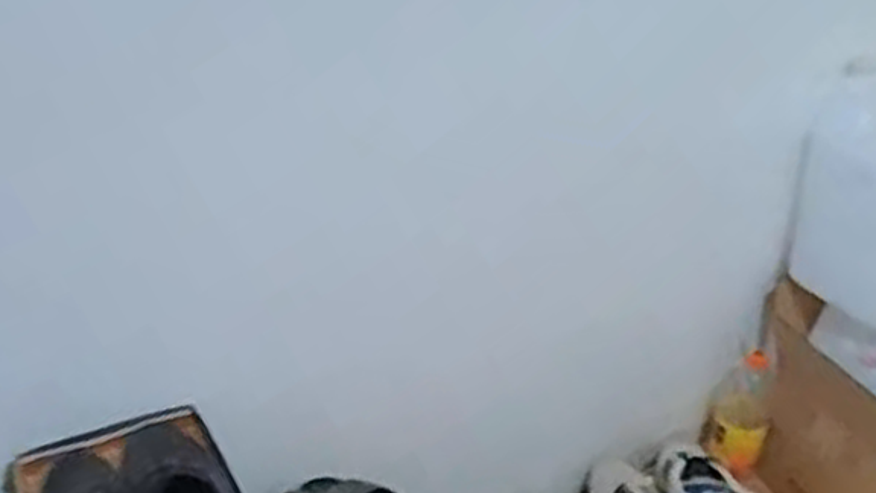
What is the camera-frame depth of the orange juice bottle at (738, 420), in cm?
187.4
